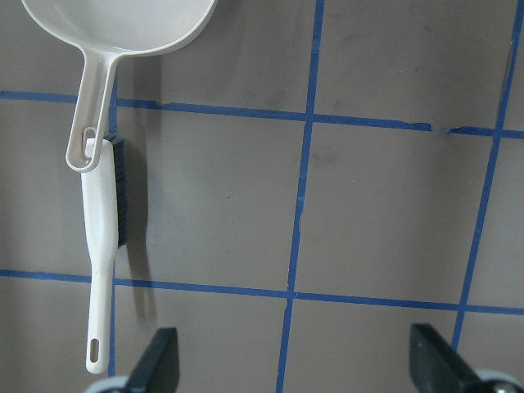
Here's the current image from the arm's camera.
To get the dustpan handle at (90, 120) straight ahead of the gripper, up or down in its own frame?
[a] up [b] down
[a]
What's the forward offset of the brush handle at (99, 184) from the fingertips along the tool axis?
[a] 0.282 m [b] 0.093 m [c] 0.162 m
[a]
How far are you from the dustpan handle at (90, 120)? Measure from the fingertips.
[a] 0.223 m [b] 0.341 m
[b]
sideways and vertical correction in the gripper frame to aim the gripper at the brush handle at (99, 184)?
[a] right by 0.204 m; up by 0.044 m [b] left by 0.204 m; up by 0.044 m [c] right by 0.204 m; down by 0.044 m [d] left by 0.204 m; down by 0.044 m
[b]
